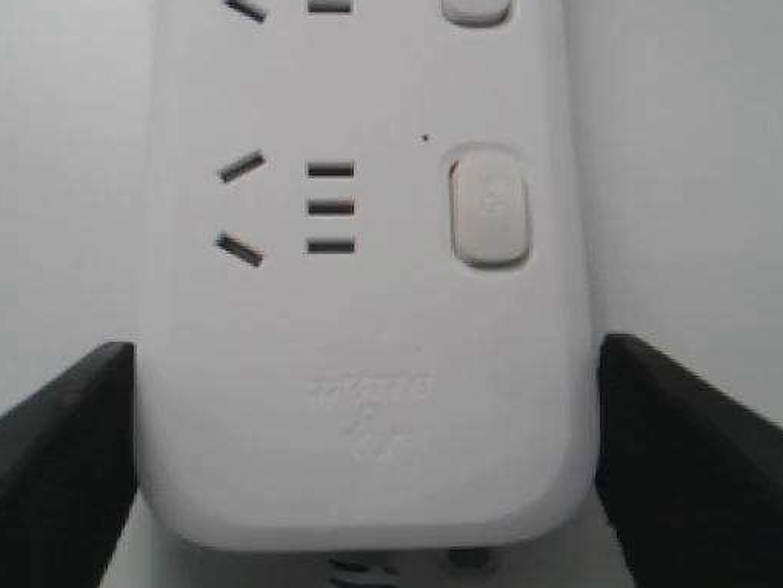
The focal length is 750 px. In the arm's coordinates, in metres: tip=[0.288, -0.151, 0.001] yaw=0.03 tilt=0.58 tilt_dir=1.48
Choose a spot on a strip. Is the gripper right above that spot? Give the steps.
Strip: at (363, 348)
Spot straight below the gripper: (370, 424)
Offset right in the image ≈ -0.003 m
Offset up in the image ≈ 0.010 m
Image right, in the arm's axes = (cos(yaw), sin(yaw)) = (cos(0.03), sin(0.03)) = (1.000, 0.030)
Image up, in the arm's axes = (-sin(yaw), cos(yaw)) = (-0.030, 1.000)
Move = offset right × image right + offset up × image up = -0.003 × (1.000, 0.030) + 0.010 × (-0.030, 1.000) = (-0.003, 0.010) m
Goal = tip + move = (0.288, -0.151) + (-0.003, 0.010) = (0.285, -0.141) m
Length of the move = √((-0.003)² + 0.010²) = 0.010 m
Lined up (within 0.02 m)? 0.010 < 0.02, so yes
